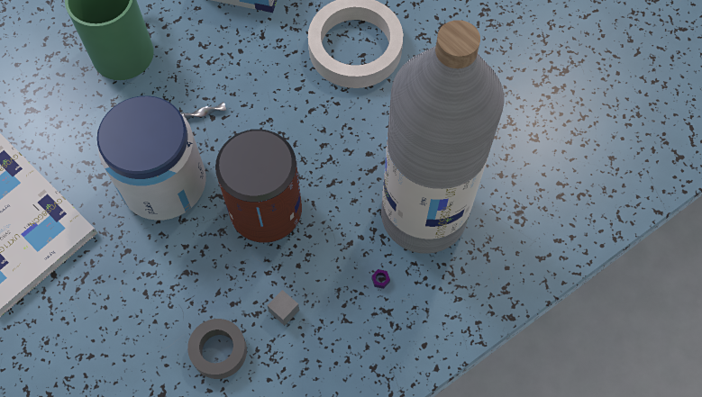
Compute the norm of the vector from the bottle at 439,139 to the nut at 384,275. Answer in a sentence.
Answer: From the bottle at 439,139 to the nut at 384,275 it is 23.6 cm.
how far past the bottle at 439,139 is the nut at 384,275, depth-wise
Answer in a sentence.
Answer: Compared with the bottle at 439,139, the nut at 384,275 is farther from the lens by 20.0 cm.
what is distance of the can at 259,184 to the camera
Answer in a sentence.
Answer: Relative to the camera, the can at 259,184 sits at a depth of 78.8 cm.
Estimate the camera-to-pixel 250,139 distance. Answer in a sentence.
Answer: The estimated depth of pixel 250,139 from the camera is 80.6 cm.
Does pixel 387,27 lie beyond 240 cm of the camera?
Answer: No.
